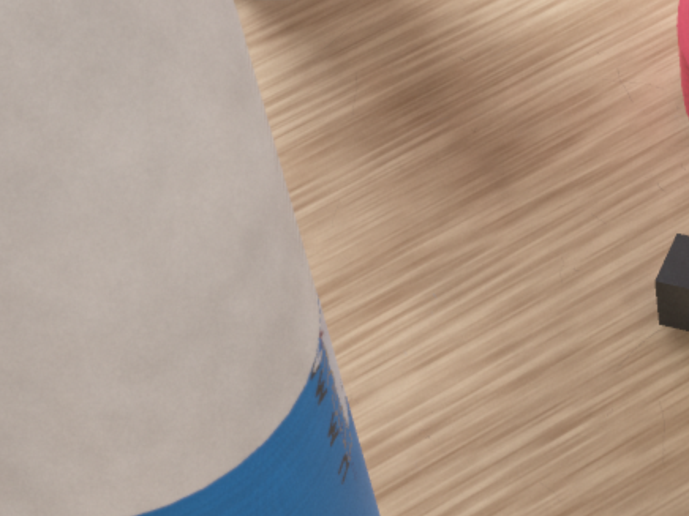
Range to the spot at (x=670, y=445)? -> 57.5 cm
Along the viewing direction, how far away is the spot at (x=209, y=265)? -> 36.6 cm
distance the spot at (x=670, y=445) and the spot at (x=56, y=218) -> 27.9 cm
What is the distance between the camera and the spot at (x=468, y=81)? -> 69.0 cm
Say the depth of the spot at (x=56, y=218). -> 33.9 cm
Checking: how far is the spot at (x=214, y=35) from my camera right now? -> 35.8 cm
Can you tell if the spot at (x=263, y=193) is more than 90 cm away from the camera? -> no
